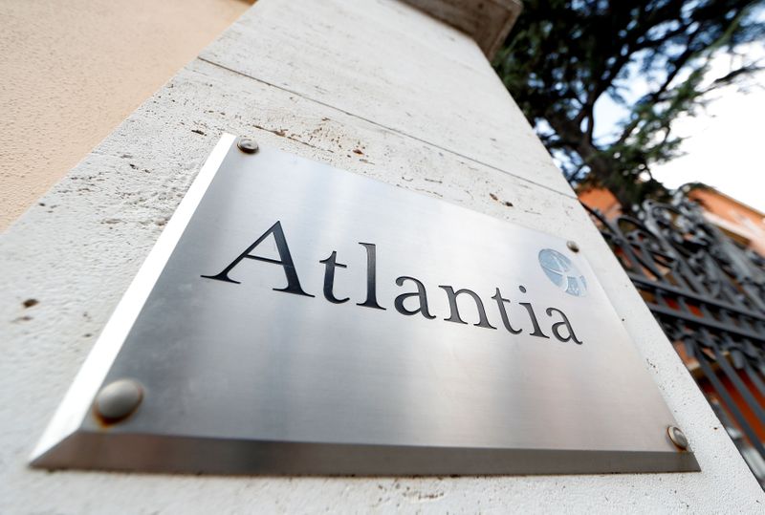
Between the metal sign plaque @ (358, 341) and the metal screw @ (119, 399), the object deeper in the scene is the metal sign plaque.
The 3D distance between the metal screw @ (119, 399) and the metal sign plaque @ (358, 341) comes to 10.2 centimetres.
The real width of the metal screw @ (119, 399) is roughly 1.9 centimetres.
